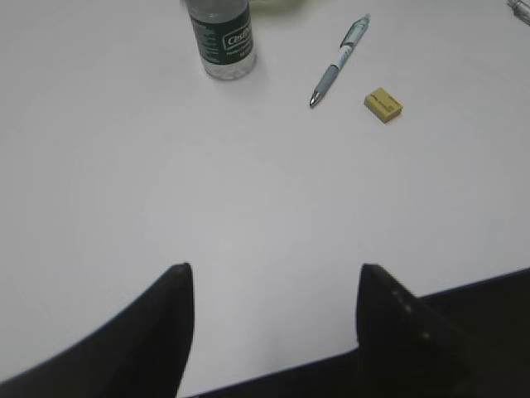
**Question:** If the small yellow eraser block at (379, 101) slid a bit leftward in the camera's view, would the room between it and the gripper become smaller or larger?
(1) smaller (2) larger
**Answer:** (1)

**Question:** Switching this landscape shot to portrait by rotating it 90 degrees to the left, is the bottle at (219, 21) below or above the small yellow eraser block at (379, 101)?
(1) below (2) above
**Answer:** (1)

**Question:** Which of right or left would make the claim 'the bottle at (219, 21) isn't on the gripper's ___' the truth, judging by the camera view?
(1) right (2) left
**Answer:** (1)

